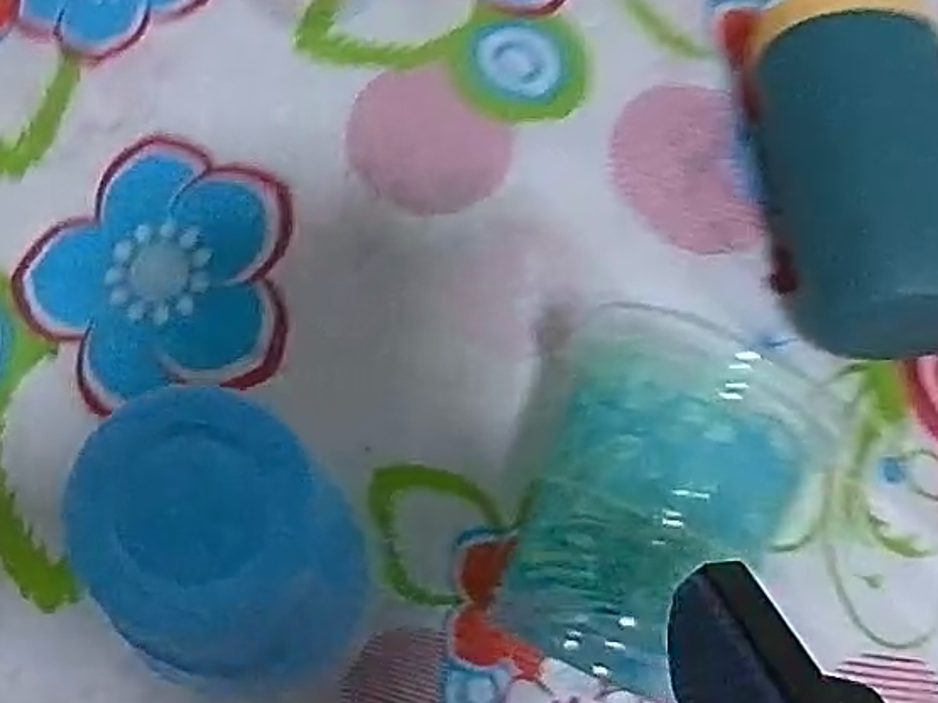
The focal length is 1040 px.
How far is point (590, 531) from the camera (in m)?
0.222
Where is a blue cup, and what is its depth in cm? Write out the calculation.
Position in the image: (220, 550)
Endpoints: (112, 624), (318, 469)
Span in pixels = √((318 - 112)² + (624 - 469)²) = 258 px
Actual span ≈ 5.2 cm
Depth = focal length × actual span / span in pixels = 1040 × 5.2 / 258 = 21.0 cm
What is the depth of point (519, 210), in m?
0.317
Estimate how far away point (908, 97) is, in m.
0.266
